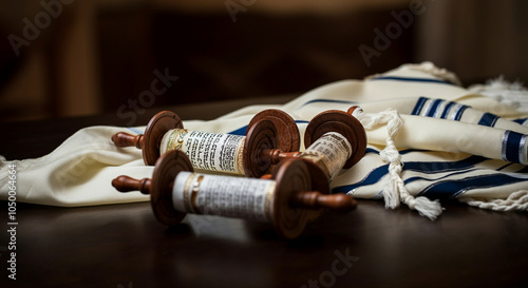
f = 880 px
does the camera sit more than 110 centimeters from the spot at pixel (201, 162)
Answer yes or no. Answer: no
How far off is the knotted tzitzit near (396, 165) from whoever took this picture? Answer: approximately 76.5 centimeters
the camera and the wooden scroll roller near (237, 194) more than 120 centimeters apart? Answer yes or no. Answer: no
How far is the spot at pixel (157, 247) from where the picture was taken? Answer: approximately 65.5 centimeters
What is the distance between the camera and the turned wood finial near (324, 200)? Answer: approximately 62.3 centimeters
depth of the spot at pixel (439, 238) Answer: approximately 65.9 centimeters
distance camera the spot at pixel (222, 155) Answer: approximately 74.8 centimeters
